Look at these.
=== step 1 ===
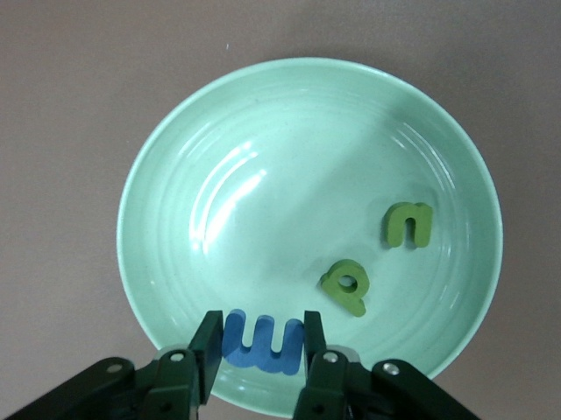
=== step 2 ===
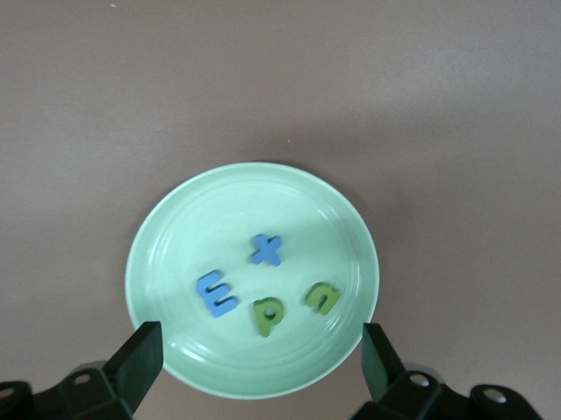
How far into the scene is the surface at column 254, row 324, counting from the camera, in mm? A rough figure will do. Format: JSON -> {"value_mm": 300}
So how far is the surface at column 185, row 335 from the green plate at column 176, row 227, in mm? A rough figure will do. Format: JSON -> {"value_mm": 96}
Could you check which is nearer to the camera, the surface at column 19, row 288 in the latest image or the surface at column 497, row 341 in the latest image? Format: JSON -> {"value": "surface at column 19, row 288 in the latest image"}
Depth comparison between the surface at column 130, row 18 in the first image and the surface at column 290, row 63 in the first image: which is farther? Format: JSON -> {"value": "surface at column 130, row 18 in the first image"}
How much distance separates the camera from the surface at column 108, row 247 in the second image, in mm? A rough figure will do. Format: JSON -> {"value_mm": 279}
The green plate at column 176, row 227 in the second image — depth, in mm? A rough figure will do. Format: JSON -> {"value_mm": 274}
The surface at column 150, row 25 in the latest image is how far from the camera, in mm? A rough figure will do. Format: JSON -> {"value_mm": 252}
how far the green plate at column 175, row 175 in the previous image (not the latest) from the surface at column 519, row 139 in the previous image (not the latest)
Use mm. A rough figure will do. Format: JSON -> {"value_mm": 188}
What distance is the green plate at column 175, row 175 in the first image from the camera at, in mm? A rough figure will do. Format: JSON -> {"value_mm": 188}
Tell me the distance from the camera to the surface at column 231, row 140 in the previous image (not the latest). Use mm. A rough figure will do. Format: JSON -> {"value_mm": 184}
